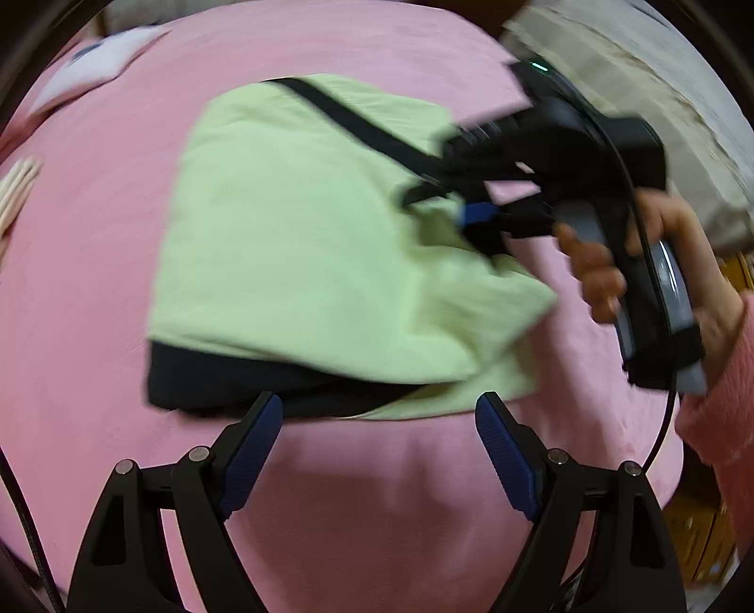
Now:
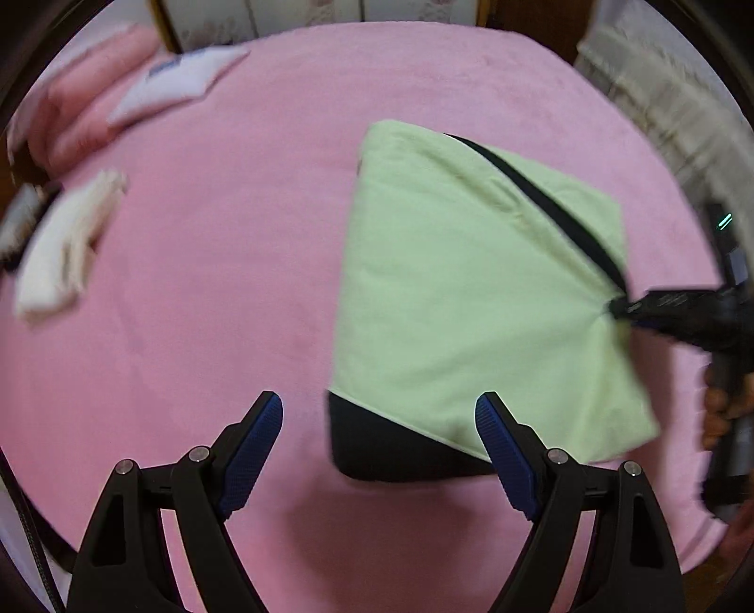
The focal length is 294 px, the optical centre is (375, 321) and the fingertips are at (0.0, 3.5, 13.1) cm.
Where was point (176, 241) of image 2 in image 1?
[68, 216]
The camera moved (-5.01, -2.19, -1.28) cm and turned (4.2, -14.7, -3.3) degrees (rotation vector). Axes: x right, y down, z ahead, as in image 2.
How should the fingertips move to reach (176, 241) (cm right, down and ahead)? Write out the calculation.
Same point in image 1: (68, 216)
Lens distortion: too large to triangulate
Estimated depth ≈ 24.7 cm
Right of the camera ≈ -20.8 cm
Down from the camera ≈ -8.4 cm
From the fingertips = (right, down, depth) - fingertips = (-20.8, -8.4, 24.7) - (0.0, 3.5, 13.1) = (-20.8, -11.9, 11.6) cm
Between the fingers? no
